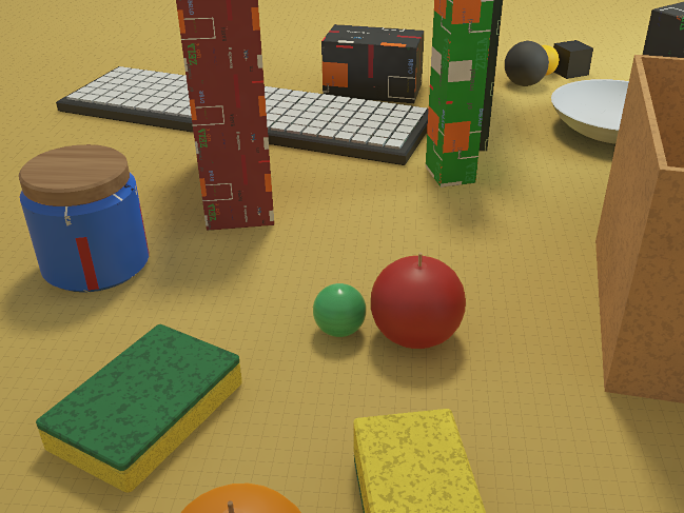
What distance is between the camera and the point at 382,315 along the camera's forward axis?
1.747 ft

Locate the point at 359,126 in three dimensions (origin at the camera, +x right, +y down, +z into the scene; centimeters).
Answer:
(2.0, -14.4, 85.4)

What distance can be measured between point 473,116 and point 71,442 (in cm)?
46.7

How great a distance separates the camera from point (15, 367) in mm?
548

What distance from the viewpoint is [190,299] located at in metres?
0.612

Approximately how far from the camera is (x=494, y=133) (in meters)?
0.874

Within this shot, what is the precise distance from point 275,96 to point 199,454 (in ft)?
1.804

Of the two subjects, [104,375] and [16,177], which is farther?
[16,177]

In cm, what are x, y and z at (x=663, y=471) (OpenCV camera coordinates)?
(19.7, 13.2, 45.7)

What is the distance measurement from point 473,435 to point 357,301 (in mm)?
129

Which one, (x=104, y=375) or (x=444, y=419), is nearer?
(x=444, y=419)

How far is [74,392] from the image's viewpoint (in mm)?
488

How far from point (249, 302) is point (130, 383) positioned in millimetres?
138

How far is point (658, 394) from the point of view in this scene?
0.507m

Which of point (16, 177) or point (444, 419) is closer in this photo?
point (444, 419)

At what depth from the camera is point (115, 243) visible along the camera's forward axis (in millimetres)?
605

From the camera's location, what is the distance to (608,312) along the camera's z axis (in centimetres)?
54.4
